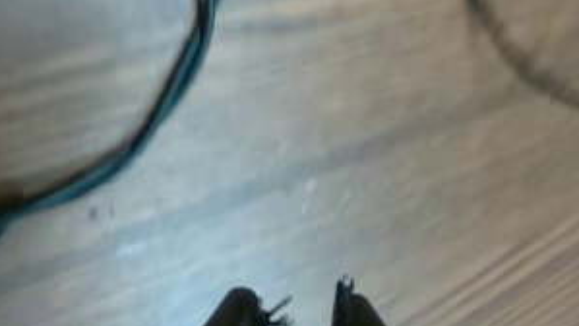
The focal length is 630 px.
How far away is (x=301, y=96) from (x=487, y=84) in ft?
0.316

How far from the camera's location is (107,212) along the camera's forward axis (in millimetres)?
250

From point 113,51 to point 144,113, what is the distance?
27mm

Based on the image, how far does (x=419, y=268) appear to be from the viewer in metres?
0.322

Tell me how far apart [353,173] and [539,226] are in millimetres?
126

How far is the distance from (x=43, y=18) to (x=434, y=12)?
0.526ft

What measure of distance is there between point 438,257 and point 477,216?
0.029 meters

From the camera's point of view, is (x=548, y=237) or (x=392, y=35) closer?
(x=392, y=35)

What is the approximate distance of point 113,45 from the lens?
0.227m

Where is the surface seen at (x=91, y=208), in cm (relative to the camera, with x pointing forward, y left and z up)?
(24.7, 7.6, -1.7)

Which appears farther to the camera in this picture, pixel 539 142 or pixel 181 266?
pixel 539 142

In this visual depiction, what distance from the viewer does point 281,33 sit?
0.249 meters

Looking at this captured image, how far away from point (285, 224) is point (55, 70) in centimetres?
11.7

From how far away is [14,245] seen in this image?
0.791 feet

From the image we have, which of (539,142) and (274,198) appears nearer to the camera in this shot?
(274,198)

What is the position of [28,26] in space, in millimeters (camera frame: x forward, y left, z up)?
(214, 90, 47)

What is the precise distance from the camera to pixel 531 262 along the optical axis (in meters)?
0.353

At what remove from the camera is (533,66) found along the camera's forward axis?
0.304 m

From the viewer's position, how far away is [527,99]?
31.0cm

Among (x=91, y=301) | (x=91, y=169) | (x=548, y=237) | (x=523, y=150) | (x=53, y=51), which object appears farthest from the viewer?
(x=548, y=237)

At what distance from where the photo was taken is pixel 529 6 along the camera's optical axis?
290 mm

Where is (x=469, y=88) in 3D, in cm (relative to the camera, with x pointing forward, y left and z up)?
(29.4, -8.5, 3.5)

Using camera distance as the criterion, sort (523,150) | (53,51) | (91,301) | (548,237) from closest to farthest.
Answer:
(53,51)
(91,301)
(523,150)
(548,237)
